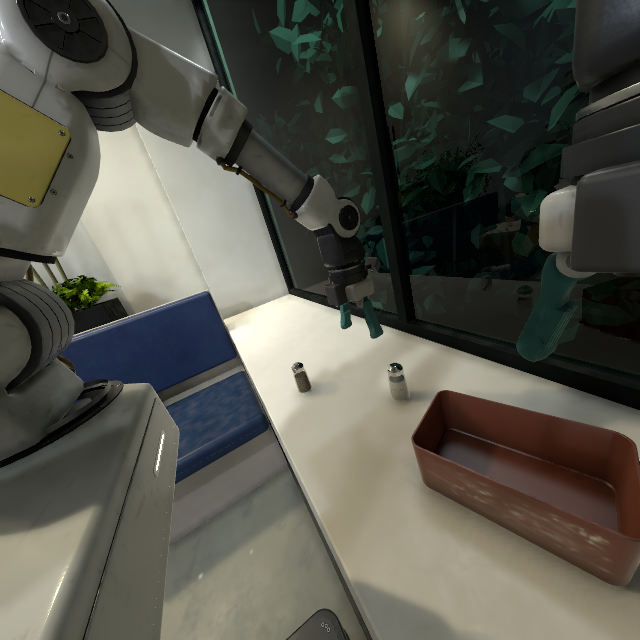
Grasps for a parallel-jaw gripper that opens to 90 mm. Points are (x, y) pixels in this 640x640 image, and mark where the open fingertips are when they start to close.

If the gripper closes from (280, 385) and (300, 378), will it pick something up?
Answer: No

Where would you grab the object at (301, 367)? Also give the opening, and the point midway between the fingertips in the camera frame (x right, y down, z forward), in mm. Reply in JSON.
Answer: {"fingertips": [[287, 380], [312, 368]], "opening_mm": 75, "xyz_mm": [-53, 145, 658]}

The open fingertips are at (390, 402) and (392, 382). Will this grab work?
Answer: No

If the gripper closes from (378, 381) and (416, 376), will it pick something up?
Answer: Yes

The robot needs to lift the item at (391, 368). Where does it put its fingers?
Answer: [[384, 372], [409, 382]]

